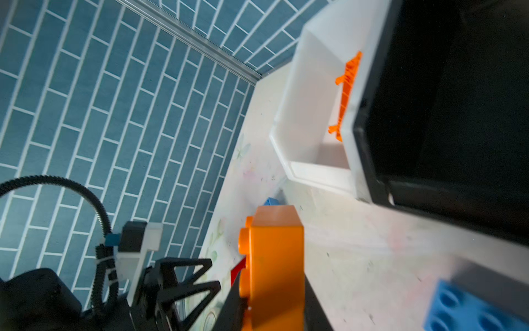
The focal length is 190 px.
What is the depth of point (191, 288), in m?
0.22
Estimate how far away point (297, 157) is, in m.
0.24
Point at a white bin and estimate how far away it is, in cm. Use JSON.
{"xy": [316, 93], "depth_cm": 24.6}
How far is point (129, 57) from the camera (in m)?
0.49
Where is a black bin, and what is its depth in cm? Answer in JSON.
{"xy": [441, 125], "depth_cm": 15.0}
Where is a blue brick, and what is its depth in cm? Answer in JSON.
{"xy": [107, 152], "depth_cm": 50.3}
